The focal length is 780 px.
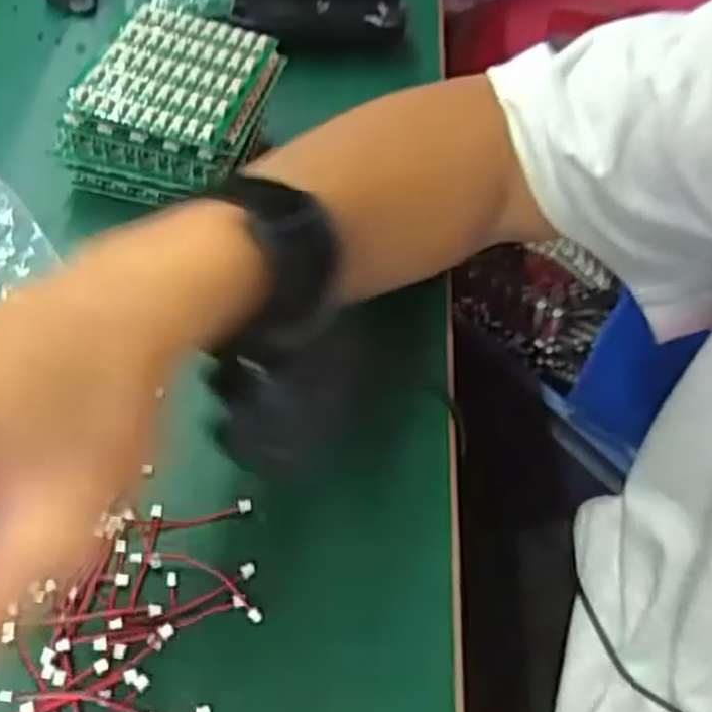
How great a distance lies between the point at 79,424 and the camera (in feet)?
0.575

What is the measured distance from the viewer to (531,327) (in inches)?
33.99

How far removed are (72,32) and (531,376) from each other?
580 millimetres

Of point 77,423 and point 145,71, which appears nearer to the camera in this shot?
point 77,423

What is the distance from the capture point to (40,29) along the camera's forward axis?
475 mm

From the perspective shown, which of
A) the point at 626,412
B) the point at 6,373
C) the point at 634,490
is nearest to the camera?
the point at 6,373

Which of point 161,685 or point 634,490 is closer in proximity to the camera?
point 161,685

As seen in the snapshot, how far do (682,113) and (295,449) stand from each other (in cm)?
18.7

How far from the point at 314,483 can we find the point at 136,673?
0.315 ft

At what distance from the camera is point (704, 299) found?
1.268ft

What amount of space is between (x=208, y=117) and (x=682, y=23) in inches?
7.79

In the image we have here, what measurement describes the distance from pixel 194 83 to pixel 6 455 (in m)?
0.262

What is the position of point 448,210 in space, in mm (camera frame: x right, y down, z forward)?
(38, -64, 344)

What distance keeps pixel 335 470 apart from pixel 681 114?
18.3 centimetres

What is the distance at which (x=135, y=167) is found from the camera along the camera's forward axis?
1.242ft

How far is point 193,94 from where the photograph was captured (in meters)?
0.365

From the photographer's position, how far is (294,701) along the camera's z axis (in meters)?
0.290

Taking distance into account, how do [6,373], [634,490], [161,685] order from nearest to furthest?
[6,373], [161,685], [634,490]

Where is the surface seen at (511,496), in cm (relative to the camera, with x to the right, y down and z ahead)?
(16.3, 15.0, 91.3)

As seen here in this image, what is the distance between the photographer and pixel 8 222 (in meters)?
0.375

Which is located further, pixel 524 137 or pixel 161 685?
pixel 524 137

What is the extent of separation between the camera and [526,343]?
852 millimetres

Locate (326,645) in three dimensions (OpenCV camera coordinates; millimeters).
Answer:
(-13, 106, 301)
